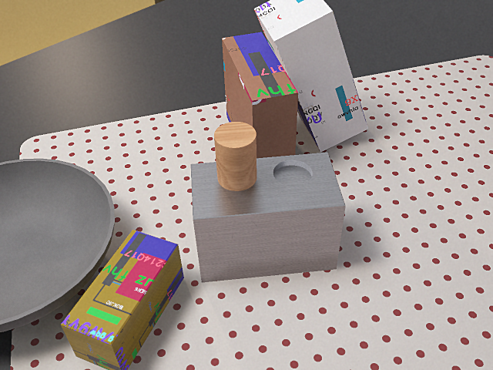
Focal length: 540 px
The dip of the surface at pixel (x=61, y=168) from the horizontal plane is 75°.
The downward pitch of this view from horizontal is 44°.
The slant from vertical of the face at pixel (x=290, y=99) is 0°.
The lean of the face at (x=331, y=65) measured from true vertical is 0°.
